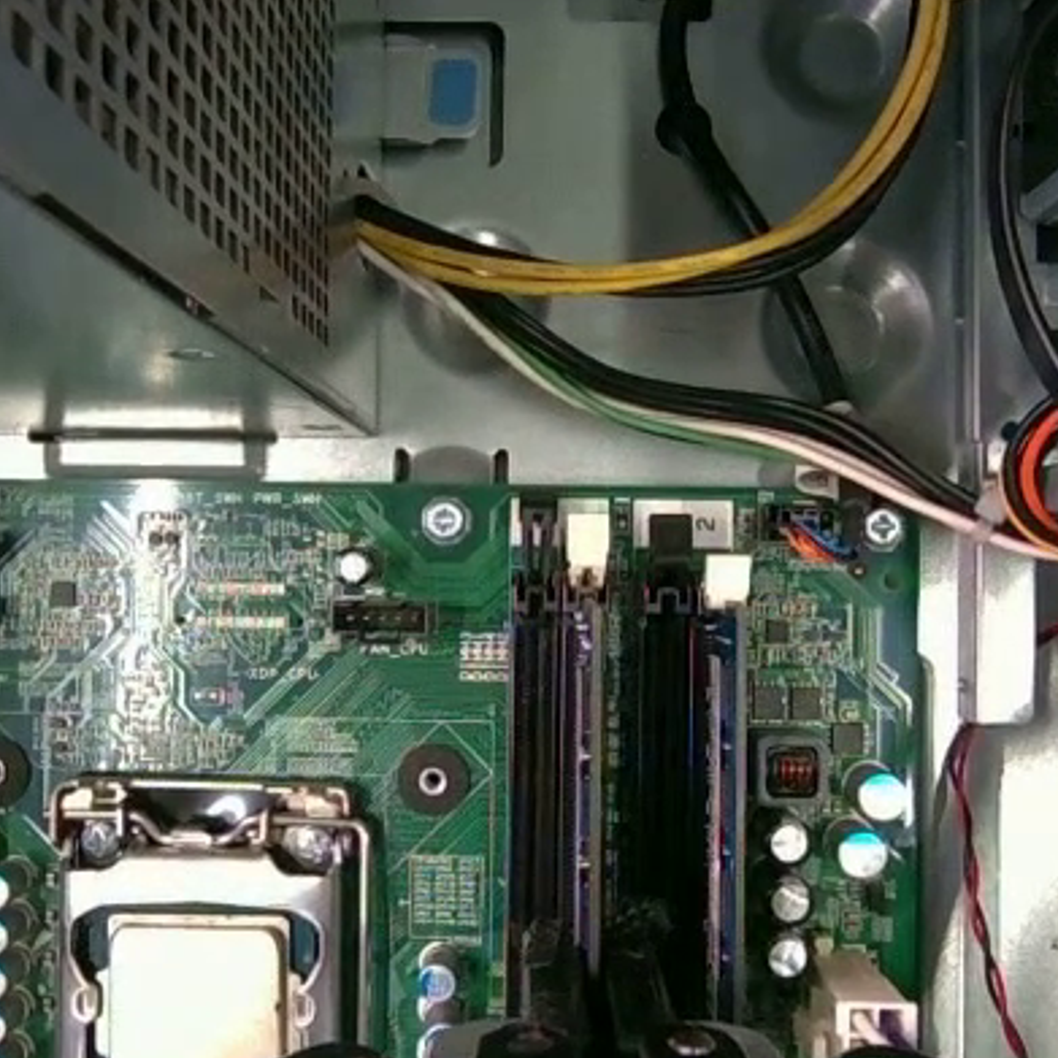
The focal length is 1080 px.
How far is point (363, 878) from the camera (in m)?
0.175
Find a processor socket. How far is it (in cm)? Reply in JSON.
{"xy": [215, 894], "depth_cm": 17.4}
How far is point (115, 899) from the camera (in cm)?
17.4
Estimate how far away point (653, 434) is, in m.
0.180
